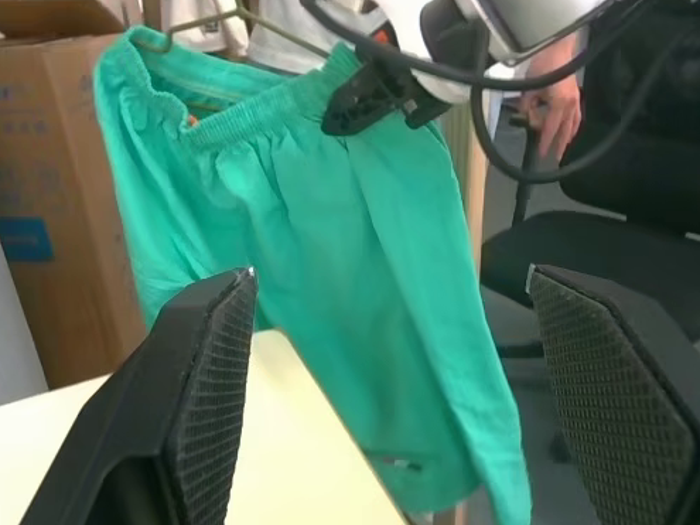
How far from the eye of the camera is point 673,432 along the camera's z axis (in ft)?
0.211

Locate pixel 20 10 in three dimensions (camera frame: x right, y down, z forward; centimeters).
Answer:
(-54.4, -41.6, 88.7)

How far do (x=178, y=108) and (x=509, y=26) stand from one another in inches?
8.89

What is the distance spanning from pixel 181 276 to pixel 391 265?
15.8 centimetres

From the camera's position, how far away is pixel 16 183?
88.3cm

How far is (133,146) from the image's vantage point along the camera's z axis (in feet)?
1.266

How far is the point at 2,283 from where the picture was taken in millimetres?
835

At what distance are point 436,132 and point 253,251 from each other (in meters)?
0.166

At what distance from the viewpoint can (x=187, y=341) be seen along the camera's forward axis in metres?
0.074

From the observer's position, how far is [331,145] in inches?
14.70

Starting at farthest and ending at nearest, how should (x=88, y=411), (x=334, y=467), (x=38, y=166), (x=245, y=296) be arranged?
(x=38, y=166), (x=334, y=467), (x=245, y=296), (x=88, y=411)

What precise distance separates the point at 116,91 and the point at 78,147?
0.565m

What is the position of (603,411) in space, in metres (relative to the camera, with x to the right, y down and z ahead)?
(0.035, 0.021, 0.078)

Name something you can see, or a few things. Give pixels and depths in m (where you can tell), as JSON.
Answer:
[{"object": "teal-green shorts", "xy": [323, 220], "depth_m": 0.399}, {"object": "black chair", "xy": [632, 262]}, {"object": "cardboard box", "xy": [17, 135], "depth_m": 0.852}]

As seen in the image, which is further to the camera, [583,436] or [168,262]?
[168,262]

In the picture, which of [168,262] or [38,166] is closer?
[168,262]

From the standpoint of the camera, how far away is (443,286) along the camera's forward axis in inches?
15.53

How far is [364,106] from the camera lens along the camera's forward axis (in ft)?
1.046
